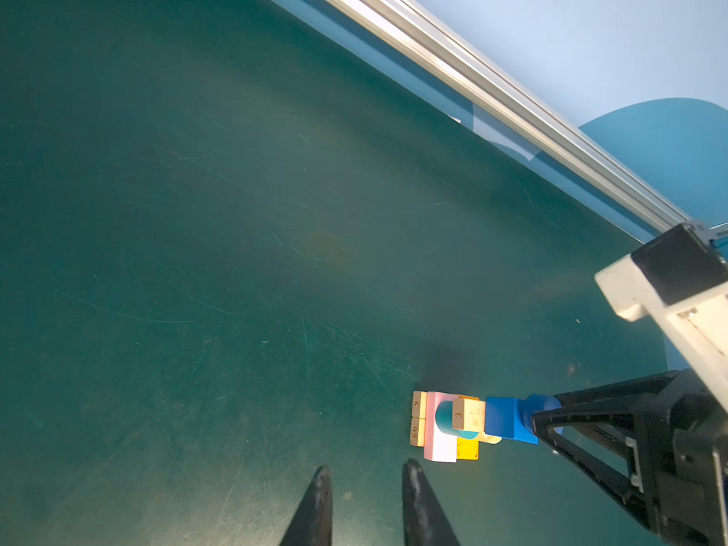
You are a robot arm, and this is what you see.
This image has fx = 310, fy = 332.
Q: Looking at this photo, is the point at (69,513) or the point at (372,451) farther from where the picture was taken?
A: point at (372,451)
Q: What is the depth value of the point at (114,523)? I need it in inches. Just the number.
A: 7.7
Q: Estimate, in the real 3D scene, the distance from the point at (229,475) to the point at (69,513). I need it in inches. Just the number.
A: 3.7
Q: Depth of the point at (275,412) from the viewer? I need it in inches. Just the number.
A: 10.1
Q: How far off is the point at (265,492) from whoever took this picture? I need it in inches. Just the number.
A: 9.3
